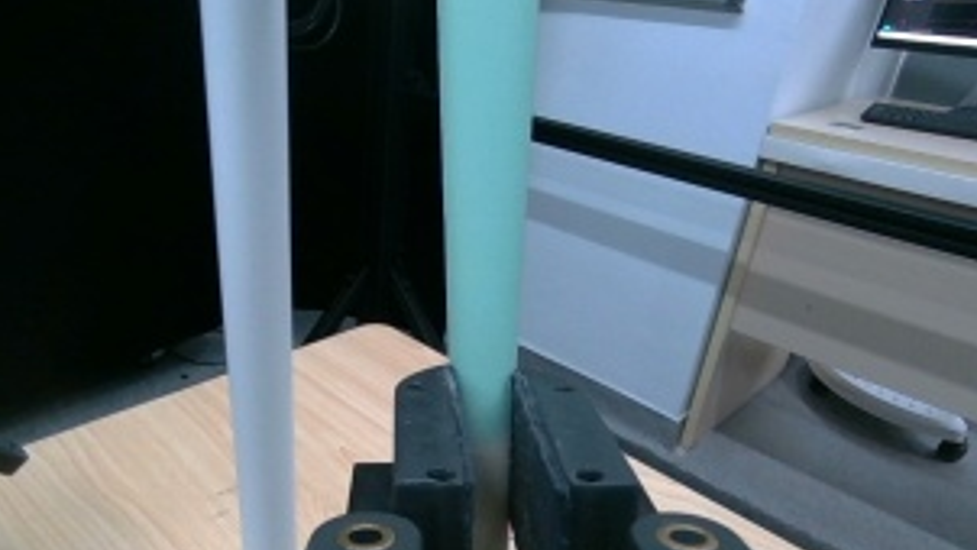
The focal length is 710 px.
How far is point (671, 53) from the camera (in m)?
1.33
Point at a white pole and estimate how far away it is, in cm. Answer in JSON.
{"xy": [253, 131], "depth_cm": 16.8}
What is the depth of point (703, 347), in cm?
152.0
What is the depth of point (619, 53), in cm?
139.8
